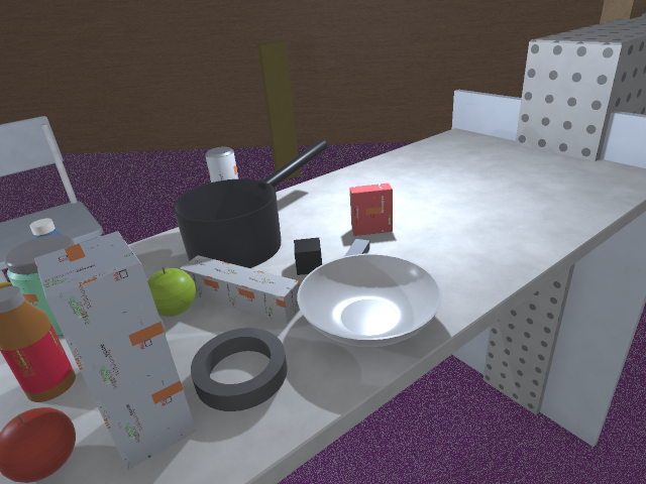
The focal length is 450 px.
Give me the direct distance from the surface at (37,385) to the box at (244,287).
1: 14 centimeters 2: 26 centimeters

2

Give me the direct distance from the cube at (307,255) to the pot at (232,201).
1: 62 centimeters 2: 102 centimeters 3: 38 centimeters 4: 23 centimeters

4

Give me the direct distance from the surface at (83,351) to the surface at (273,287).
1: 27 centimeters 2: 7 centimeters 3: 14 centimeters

1

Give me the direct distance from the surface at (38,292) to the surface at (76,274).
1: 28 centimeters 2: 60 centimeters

1

